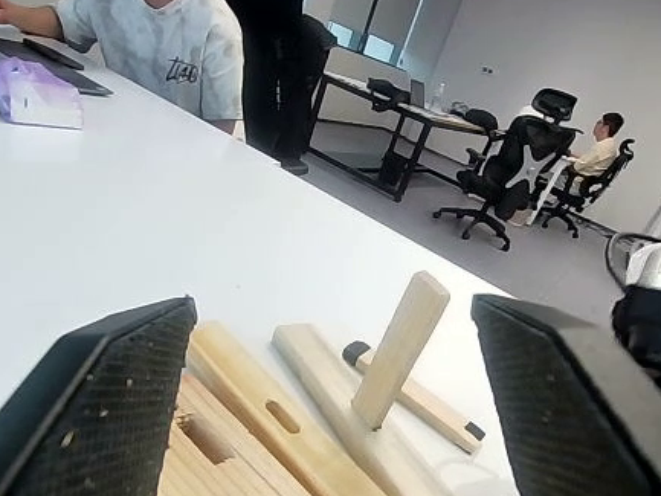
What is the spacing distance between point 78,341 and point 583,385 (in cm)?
7.0

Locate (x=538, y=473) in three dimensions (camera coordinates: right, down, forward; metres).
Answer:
(0.032, 0.035, 0.070)

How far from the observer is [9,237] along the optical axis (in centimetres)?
39.3

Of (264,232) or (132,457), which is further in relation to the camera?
(264,232)

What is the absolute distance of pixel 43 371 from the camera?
6.1cm

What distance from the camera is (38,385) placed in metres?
0.059

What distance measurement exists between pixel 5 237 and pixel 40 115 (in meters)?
0.318

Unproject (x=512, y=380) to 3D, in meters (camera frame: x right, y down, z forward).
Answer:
(0.031, 0.023, 0.080)

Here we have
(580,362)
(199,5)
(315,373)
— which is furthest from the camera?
(199,5)

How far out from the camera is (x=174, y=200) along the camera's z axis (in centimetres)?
57.4

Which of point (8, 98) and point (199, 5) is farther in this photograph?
point (199, 5)

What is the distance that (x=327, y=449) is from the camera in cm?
28.4

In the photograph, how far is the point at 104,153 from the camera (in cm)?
63.6

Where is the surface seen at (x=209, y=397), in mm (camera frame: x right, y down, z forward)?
(-75, 94, 282)

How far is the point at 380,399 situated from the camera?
0.998ft

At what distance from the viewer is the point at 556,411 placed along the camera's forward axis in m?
0.066

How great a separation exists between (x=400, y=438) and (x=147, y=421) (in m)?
0.275

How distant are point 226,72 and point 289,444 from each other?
38.23 inches

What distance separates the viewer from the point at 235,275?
0.466 m

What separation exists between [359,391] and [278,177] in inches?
21.63

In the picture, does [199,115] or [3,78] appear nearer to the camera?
[3,78]

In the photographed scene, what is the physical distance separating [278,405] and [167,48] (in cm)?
100.7

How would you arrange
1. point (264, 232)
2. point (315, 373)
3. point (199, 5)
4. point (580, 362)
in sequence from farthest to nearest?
1. point (199, 5)
2. point (264, 232)
3. point (315, 373)
4. point (580, 362)
